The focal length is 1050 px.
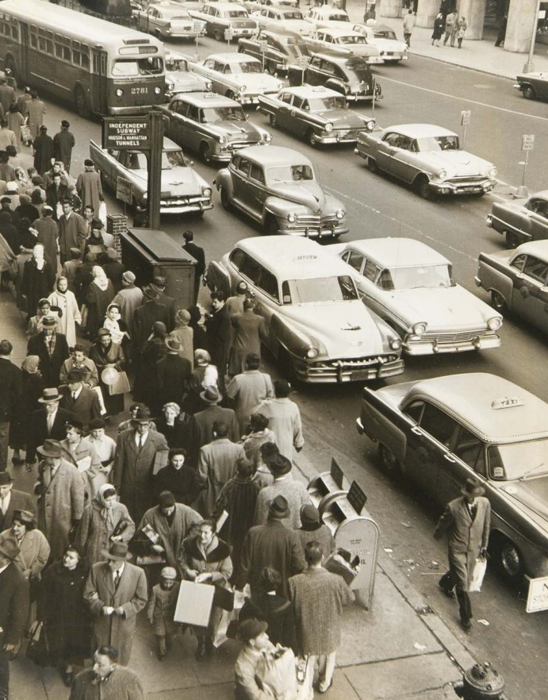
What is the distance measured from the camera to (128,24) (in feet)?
152

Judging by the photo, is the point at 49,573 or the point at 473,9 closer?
the point at 49,573

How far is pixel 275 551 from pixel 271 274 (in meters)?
7.34

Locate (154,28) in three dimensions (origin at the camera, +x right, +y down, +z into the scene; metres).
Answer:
(-5.12, -13.74, 44.88)

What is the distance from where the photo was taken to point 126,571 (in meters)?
7.56

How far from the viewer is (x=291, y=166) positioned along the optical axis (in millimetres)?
20923

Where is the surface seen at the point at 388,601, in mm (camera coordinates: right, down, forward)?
(1053, 2314, 9678)

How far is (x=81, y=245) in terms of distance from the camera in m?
15.8

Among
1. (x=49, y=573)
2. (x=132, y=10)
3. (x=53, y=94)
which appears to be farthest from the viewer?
(x=132, y=10)

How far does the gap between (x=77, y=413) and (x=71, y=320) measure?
2.71 metres

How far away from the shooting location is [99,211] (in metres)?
17.8

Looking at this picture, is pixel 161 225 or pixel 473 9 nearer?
pixel 161 225

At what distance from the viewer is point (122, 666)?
7550mm

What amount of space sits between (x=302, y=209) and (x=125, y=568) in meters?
13.3

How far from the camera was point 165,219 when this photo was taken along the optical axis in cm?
2161

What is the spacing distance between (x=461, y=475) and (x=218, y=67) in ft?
80.3

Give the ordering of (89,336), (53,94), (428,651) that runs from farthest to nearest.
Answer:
(53,94), (89,336), (428,651)

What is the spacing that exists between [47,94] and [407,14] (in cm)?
2949

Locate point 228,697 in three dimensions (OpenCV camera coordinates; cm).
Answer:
(-35, 266, 806)

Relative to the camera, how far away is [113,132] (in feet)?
50.6

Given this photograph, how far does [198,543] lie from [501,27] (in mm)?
44976

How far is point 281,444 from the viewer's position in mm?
10562
